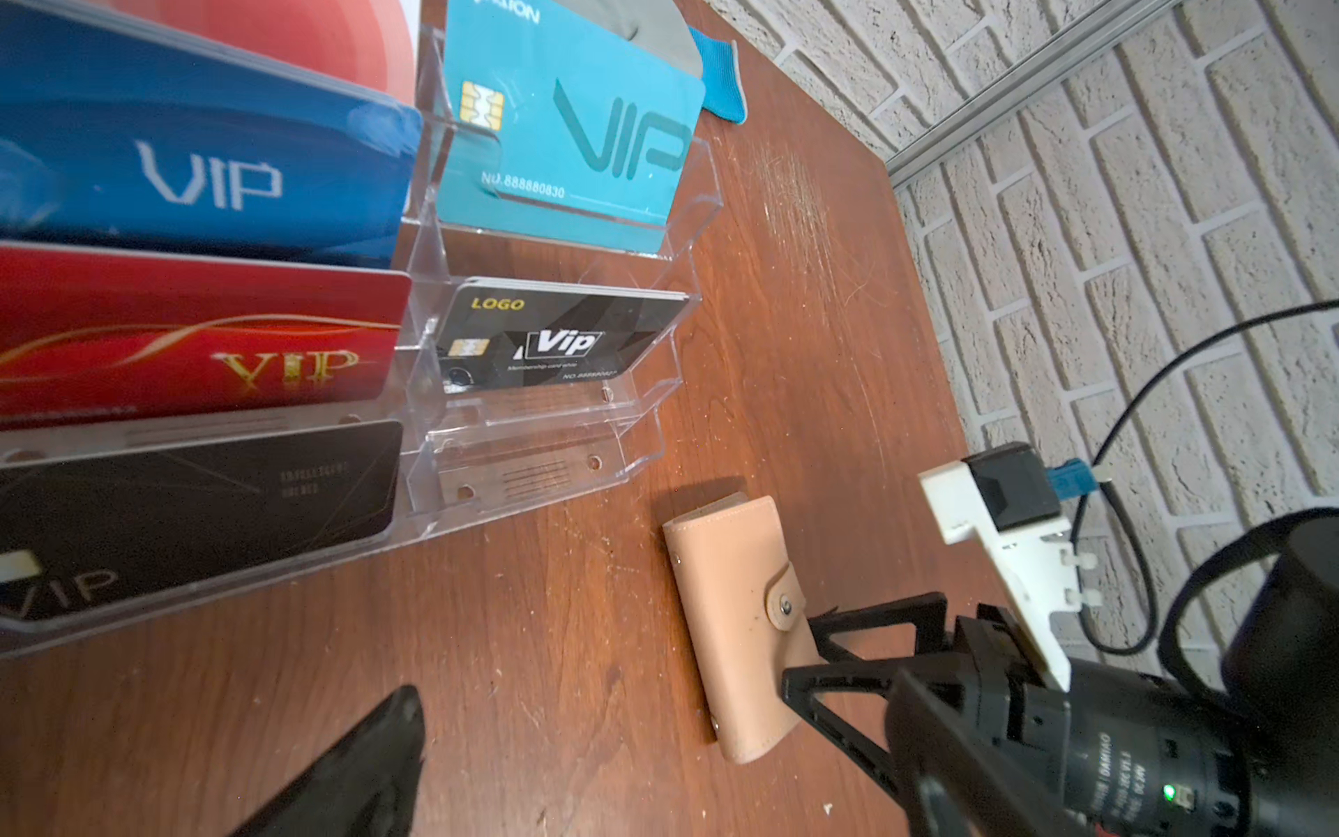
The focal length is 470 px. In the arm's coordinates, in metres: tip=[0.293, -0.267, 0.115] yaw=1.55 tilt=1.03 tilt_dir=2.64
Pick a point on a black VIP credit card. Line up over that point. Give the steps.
Black VIP credit card: at (523, 333)
Going straight down, the gripper lands at: (472, 681)
Offset right in the image: about -0.019 m, after correcting for the viewing angle (in raw pixels, the point is right of the landing spot)
Offset up in the image: about 0.099 m
Image right, in the arm's axes = (cos(yaw), sin(yaw)) = (cos(1.55), sin(1.55)) = (0.021, 1.000)
Image up, in the arm's axes = (-sin(yaw), cos(yaw)) = (-1.000, 0.021)
Move = offset right * image right + offset up * image up = -0.019 * (0.021, 1.000) + 0.099 * (-1.000, 0.021) = (-0.099, -0.017) m
Target = tip + move = (0.293, -0.267) + (-0.099, -0.017) = (0.194, -0.284) m
Length of the move = sqrt((-0.099)^2 + (-0.017)^2) = 0.100 m
Lined up before moving (within 0.02 m)? 0.100 >= 0.02, so no
